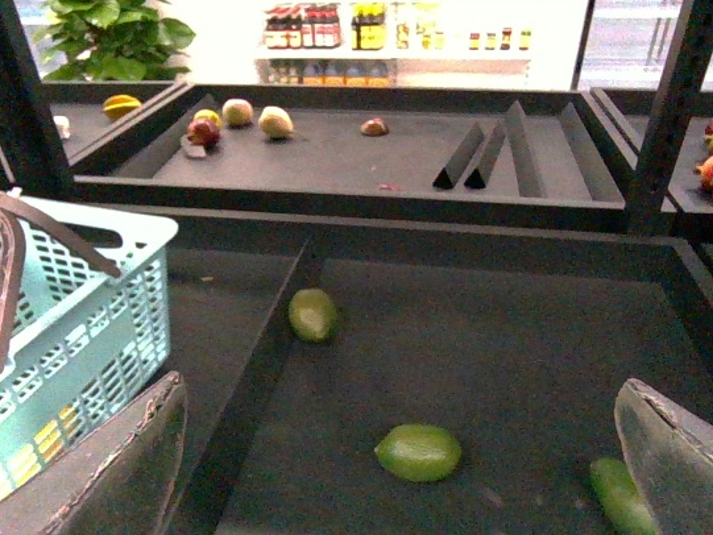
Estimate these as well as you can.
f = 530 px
depth of the surface at <173, 107>
1537 mm
depth of the surface at <96, 141>
1239 mm
depth of the surface at <360, 431>
586 mm
depth of the surface at <307, 251>
858 mm
depth of the surface at <489, 405>
614 mm
depth of the surface at <265, 413>
607 mm
Less than 800 mm from the camera: is that where the surface at <560, 148> is?
no
